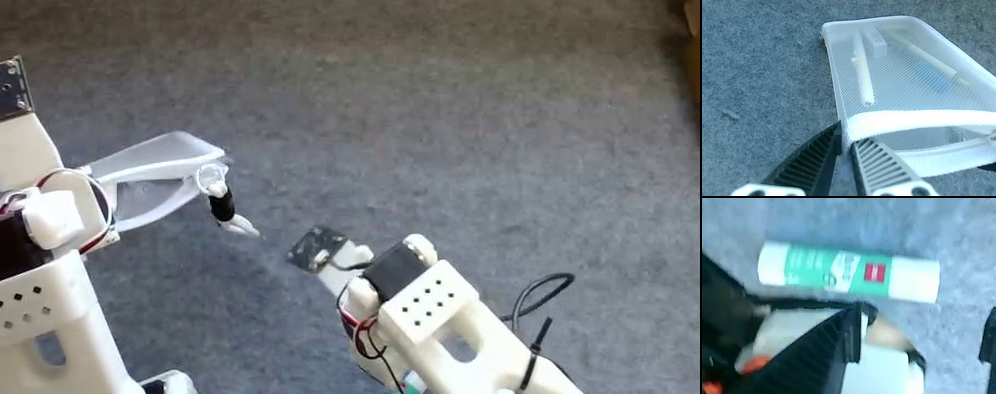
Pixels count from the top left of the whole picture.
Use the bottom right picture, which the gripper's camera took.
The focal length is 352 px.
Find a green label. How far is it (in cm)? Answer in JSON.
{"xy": [849, 273], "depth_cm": 16.0}
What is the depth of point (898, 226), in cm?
16.2
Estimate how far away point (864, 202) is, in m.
0.156
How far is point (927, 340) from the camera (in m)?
0.204
